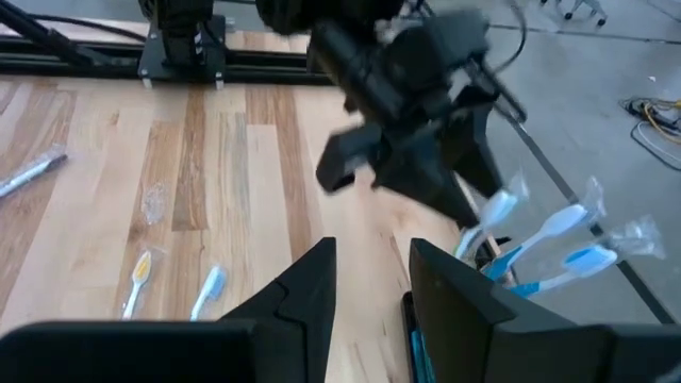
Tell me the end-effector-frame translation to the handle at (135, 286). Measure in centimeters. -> left by 21.4 / down by 15.1 / forward by 18.9
